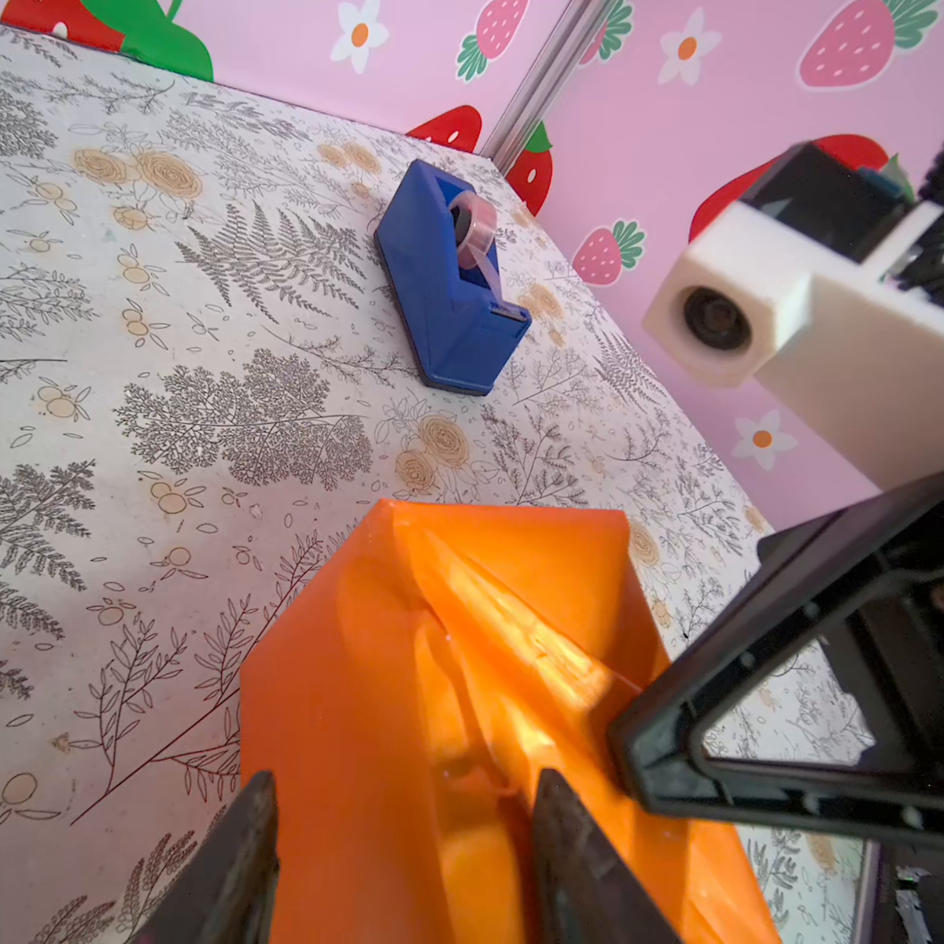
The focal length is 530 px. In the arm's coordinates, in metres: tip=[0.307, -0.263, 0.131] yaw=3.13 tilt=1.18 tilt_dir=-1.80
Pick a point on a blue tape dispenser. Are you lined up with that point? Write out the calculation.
Blue tape dispenser: at (437, 224)
Going straight down, the gripper lands at: (401, 802)
Offset right in the picture ≈ 0.057 m
Offset up in the picture ≈ 0.345 m
Picture right, in the arm's axes = (cos(yaw), sin(yaw)) = (cos(3.13), sin(3.13)) = (-1.000, 0.012)
Picture up, in the arm's axes = (-sin(yaw), cos(yaw)) = (-0.012, -1.000)
Move = offset right * picture right + offset up * picture up = 0.057 * (-1.000, 0.012) + 0.345 * (-0.012, -1.000) = (-0.061, -0.344) m
Goal = tip + move = (0.307, -0.263) + (-0.061, -0.344) = (0.246, -0.607) m
Distance to move = sqrt((-0.061)^2 + (-0.344)^2) = 0.349 m
Lined up (within 0.02 m)? 0.349 >= 0.02, so no
